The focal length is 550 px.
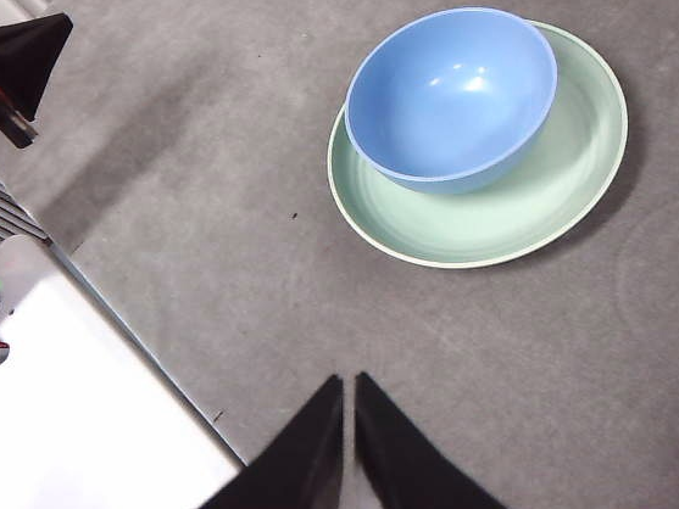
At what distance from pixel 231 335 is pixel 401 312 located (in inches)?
5.07

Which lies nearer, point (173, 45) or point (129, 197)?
point (129, 197)

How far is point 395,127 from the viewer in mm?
406

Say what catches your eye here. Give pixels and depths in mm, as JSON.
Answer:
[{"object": "bowl", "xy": [452, 91], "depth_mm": 407}]

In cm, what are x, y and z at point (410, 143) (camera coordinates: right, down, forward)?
(5.2, -8.2, 40.4)

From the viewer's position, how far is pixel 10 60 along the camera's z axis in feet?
1.261

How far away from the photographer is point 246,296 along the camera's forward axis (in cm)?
41.4

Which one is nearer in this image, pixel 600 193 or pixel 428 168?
pixel 600 193

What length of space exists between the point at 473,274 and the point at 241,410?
18.2cm

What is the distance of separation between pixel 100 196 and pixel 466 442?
0.386m

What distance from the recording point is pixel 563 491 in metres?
0.294

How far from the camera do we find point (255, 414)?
37.3cm

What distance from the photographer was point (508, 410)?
31.9 cm

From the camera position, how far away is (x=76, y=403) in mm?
429

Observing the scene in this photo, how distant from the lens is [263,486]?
7.7 centimetres

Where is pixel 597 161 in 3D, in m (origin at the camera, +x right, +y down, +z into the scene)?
(0.163, -0.059, 0.348)

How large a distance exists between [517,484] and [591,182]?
0.186 metres
